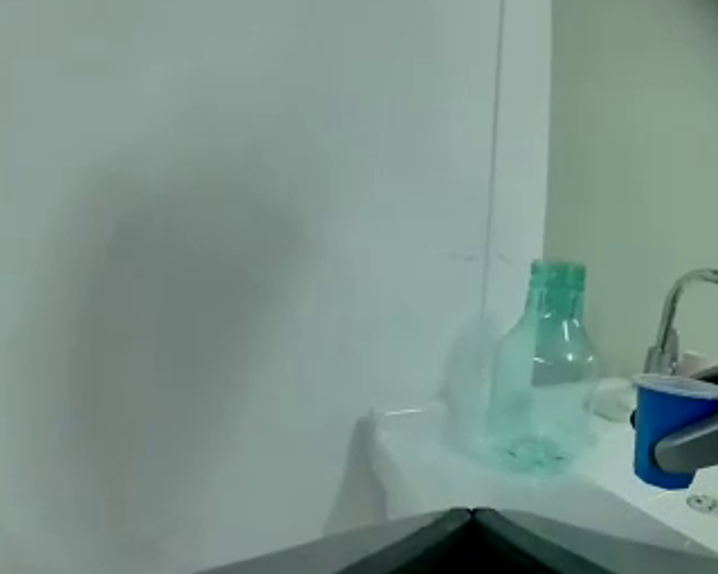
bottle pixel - (541, 368)
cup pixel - (665, 431)
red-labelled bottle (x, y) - red-labelled bottle not found
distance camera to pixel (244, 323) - 40.7 cm
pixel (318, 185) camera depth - 41.8 cm
